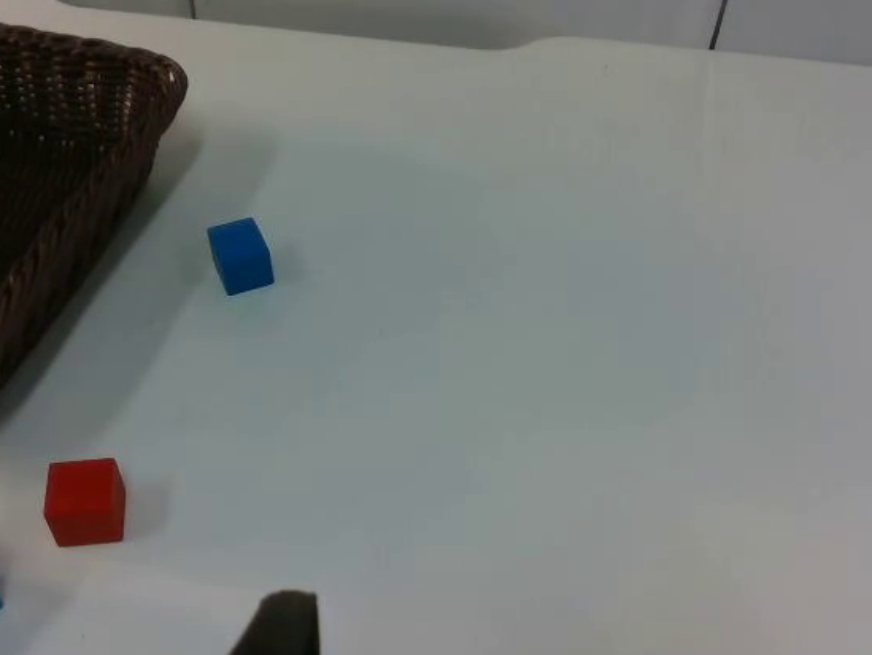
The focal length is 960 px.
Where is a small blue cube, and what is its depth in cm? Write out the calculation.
Position in the image: (242, 255)
Edges: (232, 222), (250, 289)
Size in the image = √((250 − 232)² + (289 − 222)²) = 69 px
Physical size ≈ 3.9 cm
Distance from the camera = focal length × physical size / size in the image = 960 × 3.9 / 69 = 54.3 cm
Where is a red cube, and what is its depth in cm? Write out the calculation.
Position in the image: (84, 503)
Edges: (84, 460), (84, 546)
Size in the image = 546 − 460 = 86 px
Physical size ≈ 4.0 cm
Distance from the camera = focal length × physical size / size in the image = 960 × 4.0 / 86 = 44.7 cm
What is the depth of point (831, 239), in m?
0.571
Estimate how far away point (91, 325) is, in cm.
54.0
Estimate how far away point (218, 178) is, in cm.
62.2
